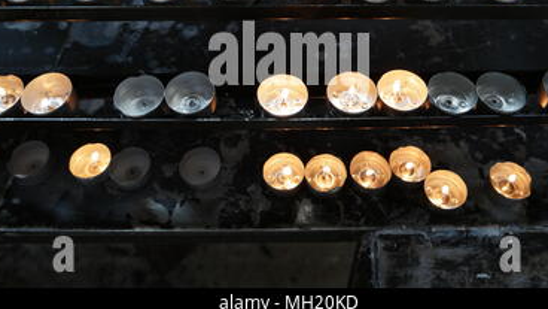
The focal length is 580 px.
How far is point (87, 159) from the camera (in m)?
0.492
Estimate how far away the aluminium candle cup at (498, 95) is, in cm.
46.9
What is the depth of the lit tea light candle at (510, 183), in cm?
47.4
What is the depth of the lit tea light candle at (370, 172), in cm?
48.4
